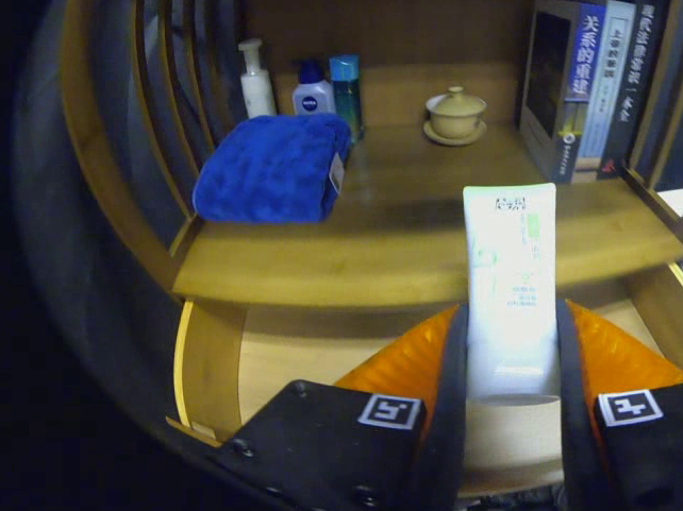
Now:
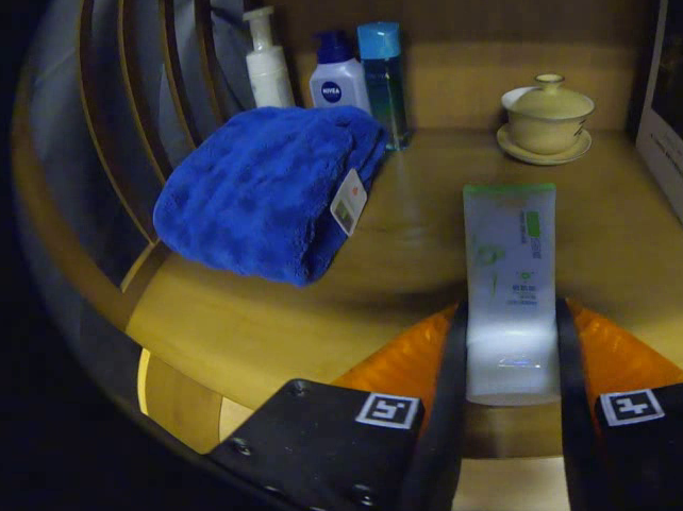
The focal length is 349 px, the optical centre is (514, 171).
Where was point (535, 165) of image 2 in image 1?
[450, 146]
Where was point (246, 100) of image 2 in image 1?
[239, 110]
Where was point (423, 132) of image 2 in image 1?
[372, 128]
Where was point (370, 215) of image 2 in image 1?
[346, 182]
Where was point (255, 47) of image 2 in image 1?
[248, 71]
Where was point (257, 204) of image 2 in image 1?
[285, 175]
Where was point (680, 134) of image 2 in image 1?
[539, 120]
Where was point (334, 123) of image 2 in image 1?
[323, 124]
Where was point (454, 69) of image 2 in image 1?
[390, 84]
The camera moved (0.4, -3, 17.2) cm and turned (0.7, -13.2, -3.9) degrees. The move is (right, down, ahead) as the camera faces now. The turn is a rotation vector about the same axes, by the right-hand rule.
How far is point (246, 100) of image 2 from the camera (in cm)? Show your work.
In image 1: (239, 110)
Lens distortion: too large to triangulate
Depth ≈ 30.7 cm
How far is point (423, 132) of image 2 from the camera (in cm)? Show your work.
In image 1: (372, 128)
Lens distortion: too large to triangulate
Depth ≈ 38.5 cm
